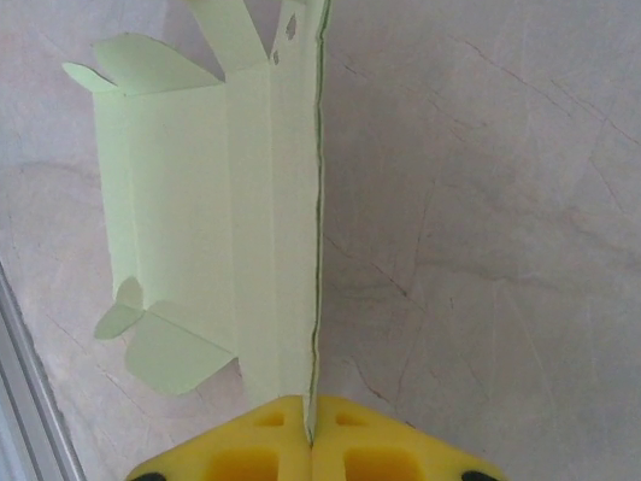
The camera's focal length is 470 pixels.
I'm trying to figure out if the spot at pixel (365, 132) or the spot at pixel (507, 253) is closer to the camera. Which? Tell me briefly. the spot at pixel (507, 253)
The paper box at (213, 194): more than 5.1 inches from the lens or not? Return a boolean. True
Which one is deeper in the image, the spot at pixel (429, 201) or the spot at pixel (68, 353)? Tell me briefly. Probably the spot at pixel (68, 353).
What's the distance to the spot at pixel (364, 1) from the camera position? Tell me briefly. That's 10.3 inches.
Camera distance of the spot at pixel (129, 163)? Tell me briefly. That's 11.2 inches.
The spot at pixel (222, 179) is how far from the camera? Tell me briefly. 9.1 inches from the camera.
